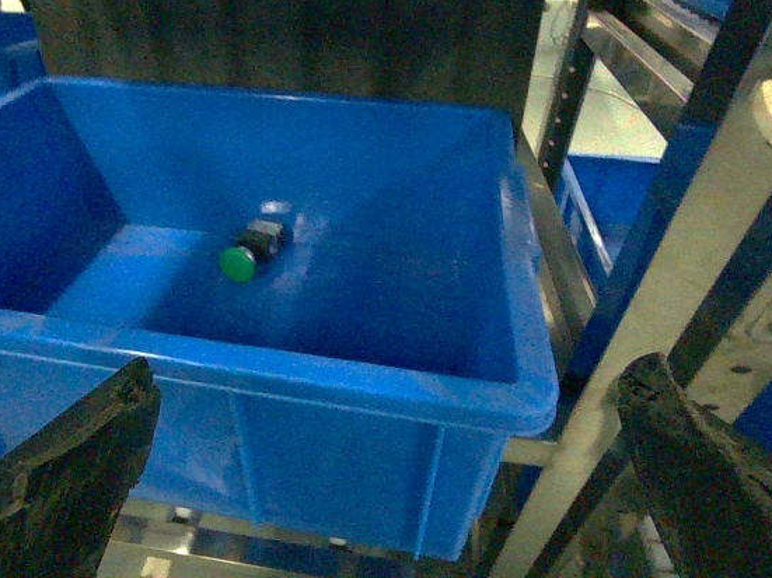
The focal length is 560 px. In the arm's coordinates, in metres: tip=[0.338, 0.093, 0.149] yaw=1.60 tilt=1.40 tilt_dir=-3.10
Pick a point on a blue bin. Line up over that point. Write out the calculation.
Blue bin: at (301, 389)
Where the gripper would land: below the picture
Error right in the picture ≈ -0.032 m
Error up in the picture ≈ 0.082 m
Picture right, in the arm's axes = (cos(yaw), sin(yaw)) = (cos(1.60), sin(1.60)) = (-0.029, 1.000)
Picture up, in the arm's axes = (-sin(yaw), cos(yaw)) = (-1.000, -0.029)
Move = error right × picture right + error up × picture up = -0.032 × (-0.029, 1.000) + 0.082 × (-1.000, -0.029) = (-0.081, -0.034) m
New position = tip + move = (0.338, 0.093) + (-0.081, -0.034) = (0.257, 0.059) m
Length of the move = √((-0.081)² + (-0.034)²) = 0.088 m
Lined up to begin with (within 0.02 m)? 0.088 ≥ 0.02, so no
